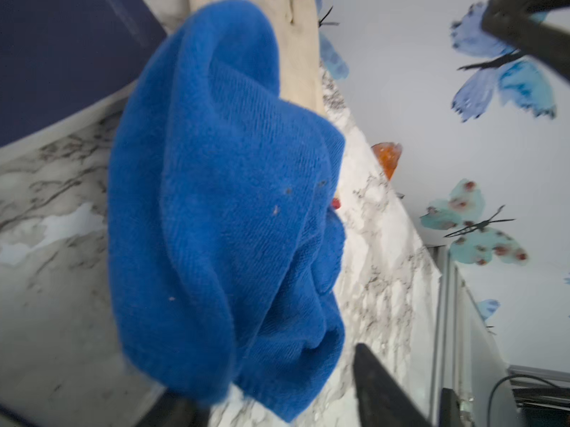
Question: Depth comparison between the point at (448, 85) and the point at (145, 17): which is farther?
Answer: The point at (448, 85) is the farther one.

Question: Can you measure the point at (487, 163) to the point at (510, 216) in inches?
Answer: Approximately 3 in.

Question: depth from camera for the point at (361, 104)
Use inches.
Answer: Estimated at 15 in.

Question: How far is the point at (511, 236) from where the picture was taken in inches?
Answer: Roughly 15 in.

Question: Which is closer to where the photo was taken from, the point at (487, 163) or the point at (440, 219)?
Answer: The point at (487, 163) is nearer.

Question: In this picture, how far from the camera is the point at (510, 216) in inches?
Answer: Depth: 14 in.

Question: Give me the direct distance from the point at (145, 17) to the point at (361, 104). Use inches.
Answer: ~13 in

